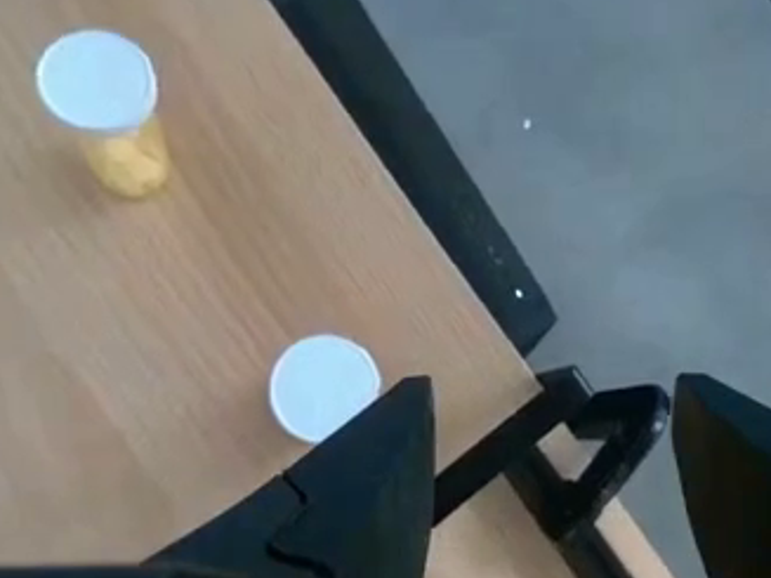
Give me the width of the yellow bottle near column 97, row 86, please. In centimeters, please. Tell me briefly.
I'd say 2.1 cm.
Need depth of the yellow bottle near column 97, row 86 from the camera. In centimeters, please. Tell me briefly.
Roughly 18.5 cm from the viewpoint.
